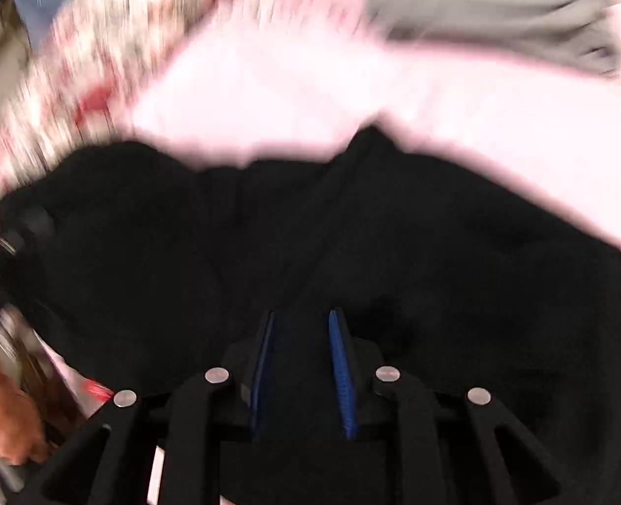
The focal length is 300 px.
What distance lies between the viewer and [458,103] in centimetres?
20.6

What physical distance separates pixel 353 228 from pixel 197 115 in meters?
0.266

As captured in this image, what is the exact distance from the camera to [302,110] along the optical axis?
265mm

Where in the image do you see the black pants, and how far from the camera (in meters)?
(455, 265), 0.167 meters

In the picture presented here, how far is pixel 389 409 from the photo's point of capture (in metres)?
0.070

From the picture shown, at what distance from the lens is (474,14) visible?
156 mm

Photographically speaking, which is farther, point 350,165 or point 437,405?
point 350,165

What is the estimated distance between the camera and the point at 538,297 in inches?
5.51

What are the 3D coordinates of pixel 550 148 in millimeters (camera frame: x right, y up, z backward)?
(183, 77, -166)

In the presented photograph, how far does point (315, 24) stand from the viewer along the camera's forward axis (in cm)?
29.7

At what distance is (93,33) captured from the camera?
0.333m

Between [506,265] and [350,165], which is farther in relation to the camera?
[350,165]

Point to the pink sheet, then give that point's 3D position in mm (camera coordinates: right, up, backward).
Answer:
[307, 83], at (-2, 172, -274)

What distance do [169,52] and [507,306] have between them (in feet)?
1.708

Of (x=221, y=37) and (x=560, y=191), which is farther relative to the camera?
(x=221, y=37)

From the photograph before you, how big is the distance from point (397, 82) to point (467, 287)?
18.8cm

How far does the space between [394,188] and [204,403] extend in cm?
17.2

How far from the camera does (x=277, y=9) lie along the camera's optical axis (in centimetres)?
33.6

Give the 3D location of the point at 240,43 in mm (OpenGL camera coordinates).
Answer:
(-98, 295, -347)
